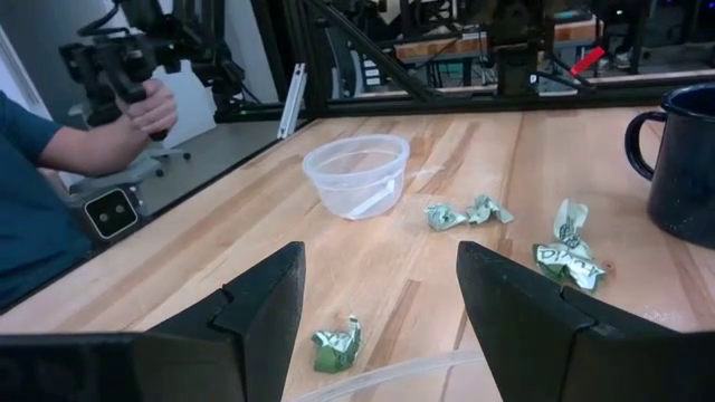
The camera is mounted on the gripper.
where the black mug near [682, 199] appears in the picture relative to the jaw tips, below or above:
Above.
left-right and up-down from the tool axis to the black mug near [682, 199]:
Right: 21.7 cm; down: 3.2 cm.
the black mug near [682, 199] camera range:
25.1 cm.
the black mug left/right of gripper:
Right.
